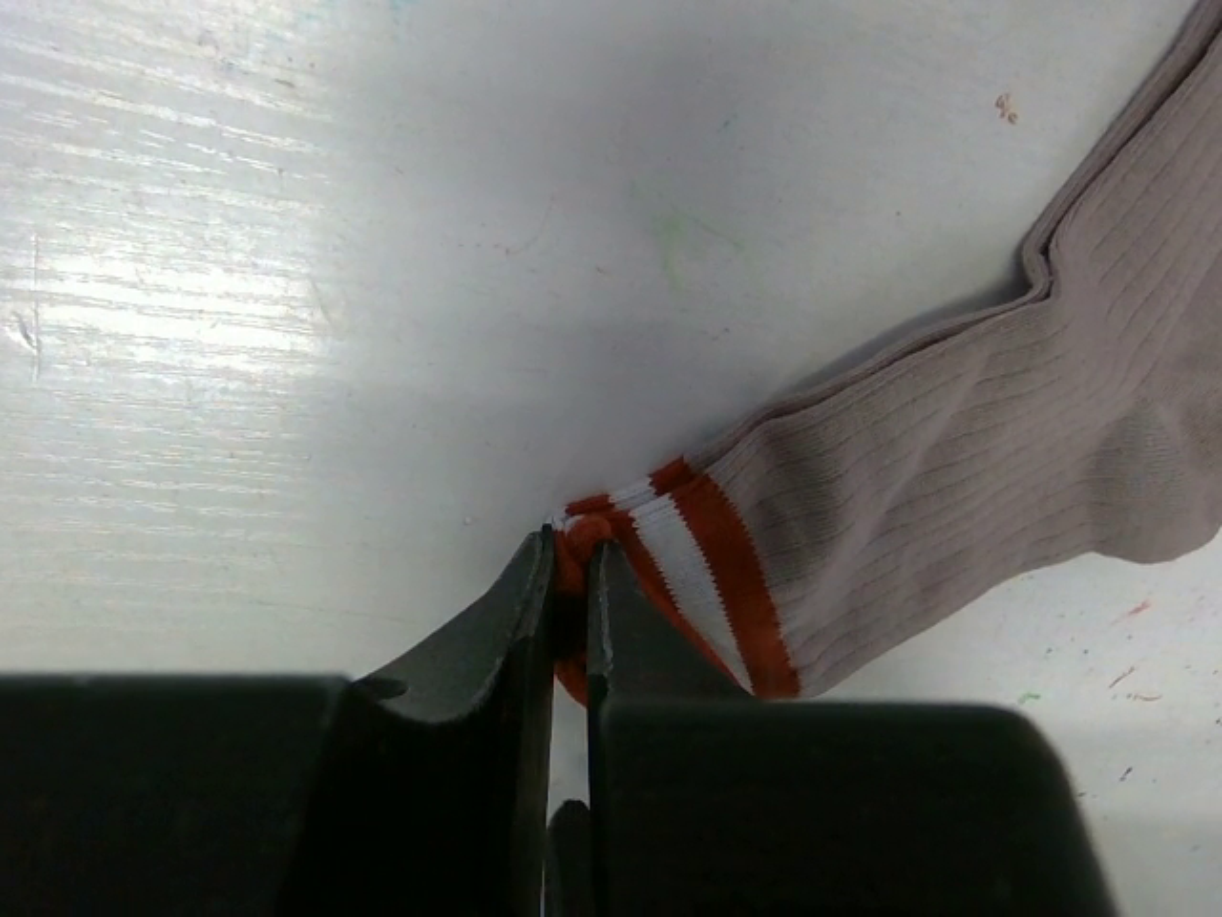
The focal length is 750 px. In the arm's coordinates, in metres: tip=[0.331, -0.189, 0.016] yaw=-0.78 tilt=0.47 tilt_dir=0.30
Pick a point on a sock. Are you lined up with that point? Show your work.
Sock: at (1041, 430)
Spot straight below the gripper: (571, 531)
Offset right in the picture ≈ 0.105 m
Offset up in the picture ≈ 0.016 m
Picture right, in the arm's axes = (cos(yaw), sin(yaw)) = (cos(-0.78), sin(-0.78)) = (0.711, -0.703)
Picture up, in the arm's axes = (-sin(yaw), cos(yaw)) = (0.703, 0.711)
Move = offset right × picture right + offset up × picture up = 0.105 × (0.711, -0.703) + 0.016 × (0.703, 0.711) = (0.086, -0.062) m
Goal = tip + move = (0.331, -0.189) + (0.086, -0.062) = (0.417, -0.251) m
Distance to move = √(0.086² + (-0.062)²) = 0.106 m
Lined up (within 0.02 m)? 0.106 ≥ 0.02, so no
